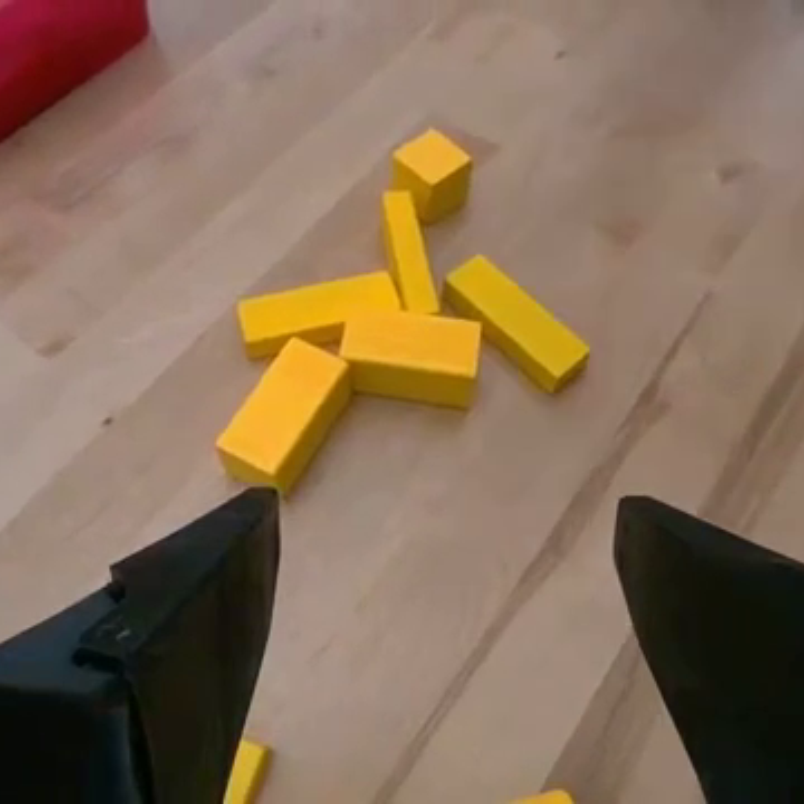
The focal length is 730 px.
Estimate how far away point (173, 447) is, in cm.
32.3
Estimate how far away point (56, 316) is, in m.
0.35
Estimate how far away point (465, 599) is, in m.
0.29
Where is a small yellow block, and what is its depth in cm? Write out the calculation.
Pixel: (412, 353)
Opposite edges: (343, 347), (475, 366)
Apparent span = √((475 − 343)² + (366 − 347)²) = 133 px
Real span ≈ 5.8 cm
Distance from the camera = focal length × real span / apparent span = 730 × 5.8 / 133 = 31.8 cm
